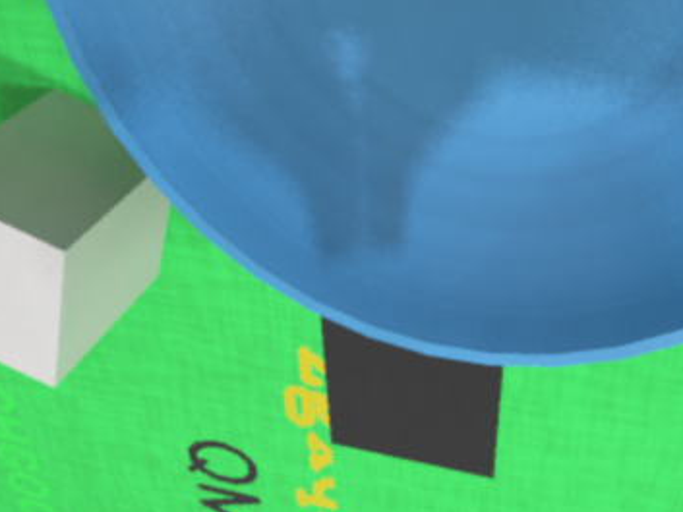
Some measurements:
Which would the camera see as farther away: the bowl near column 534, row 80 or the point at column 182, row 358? point at column 182, row 358
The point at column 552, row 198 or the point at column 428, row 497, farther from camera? point at column 428, row 497
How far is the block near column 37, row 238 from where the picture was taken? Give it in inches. 7.0
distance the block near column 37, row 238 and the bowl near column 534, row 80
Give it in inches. 4.0
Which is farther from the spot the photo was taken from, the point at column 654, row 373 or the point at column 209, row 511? point at column 209, row 511
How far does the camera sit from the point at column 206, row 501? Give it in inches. 11.3
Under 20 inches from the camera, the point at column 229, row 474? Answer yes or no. yes
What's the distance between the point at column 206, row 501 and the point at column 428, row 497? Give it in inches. 3.2
